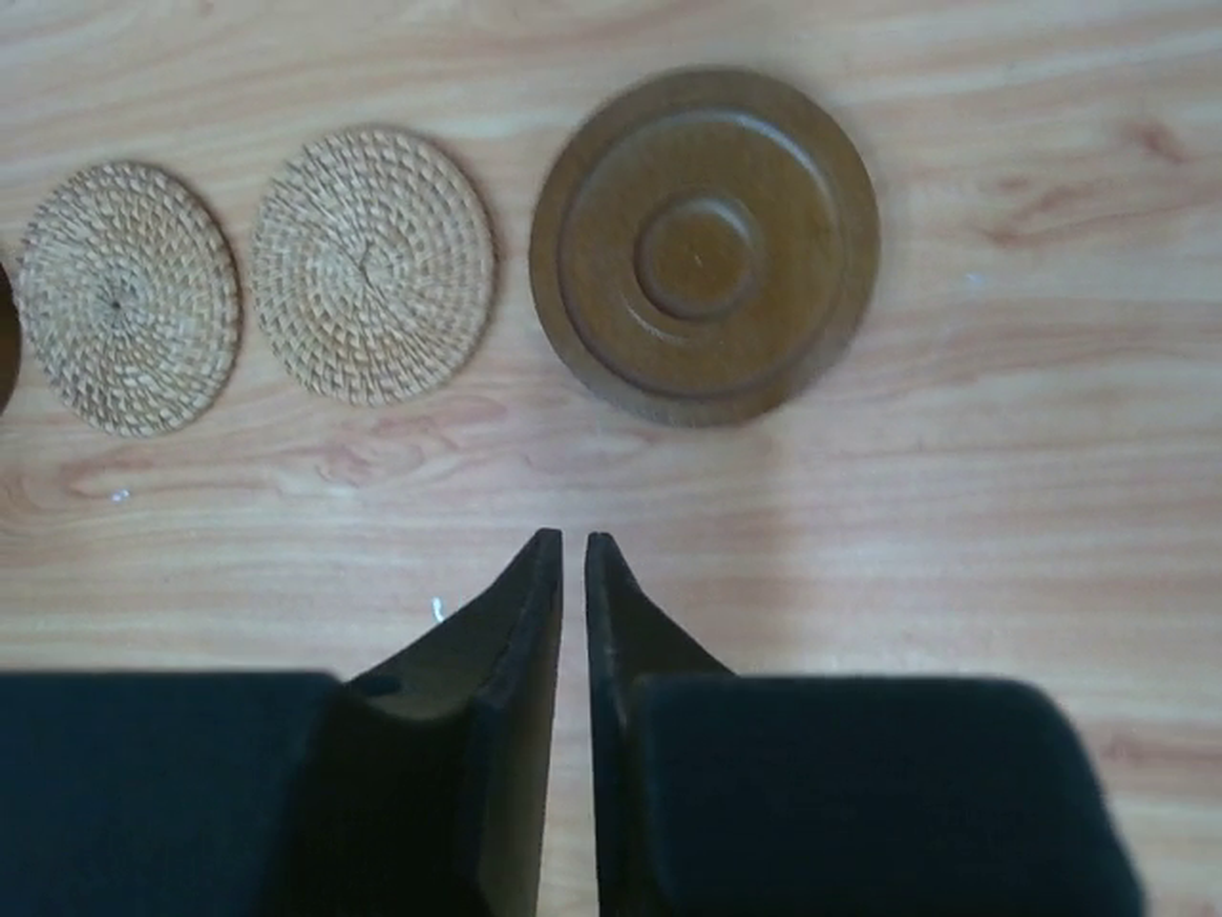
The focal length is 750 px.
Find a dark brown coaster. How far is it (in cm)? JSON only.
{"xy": [707, 234], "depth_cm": 23.3}
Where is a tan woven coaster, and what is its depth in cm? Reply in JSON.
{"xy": [371, 272], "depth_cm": 26.4}
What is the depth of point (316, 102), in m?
0.266
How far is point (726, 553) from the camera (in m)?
0.253
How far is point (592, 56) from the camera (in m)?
0.240
